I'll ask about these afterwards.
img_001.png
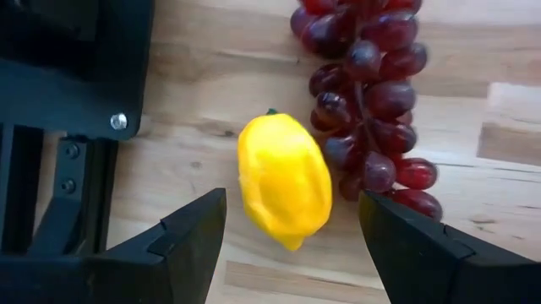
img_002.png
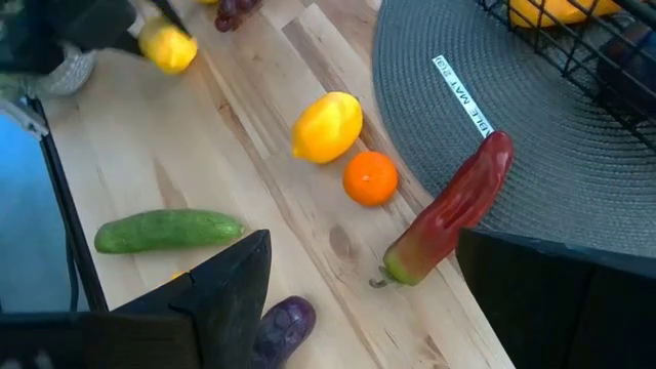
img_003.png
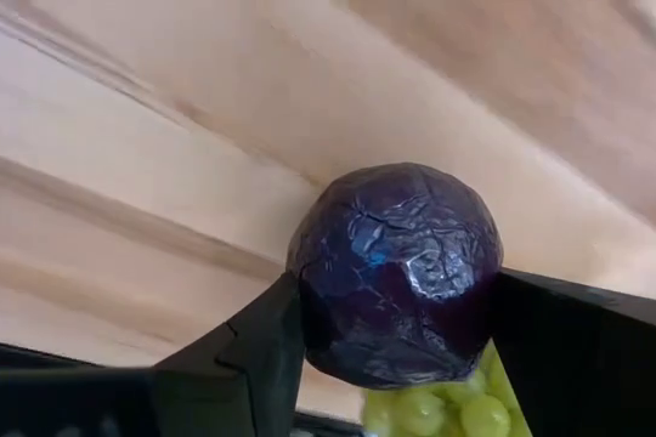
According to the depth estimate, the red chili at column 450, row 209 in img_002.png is 0.236 m from the camera.
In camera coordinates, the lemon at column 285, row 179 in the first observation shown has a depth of 0.128 m.
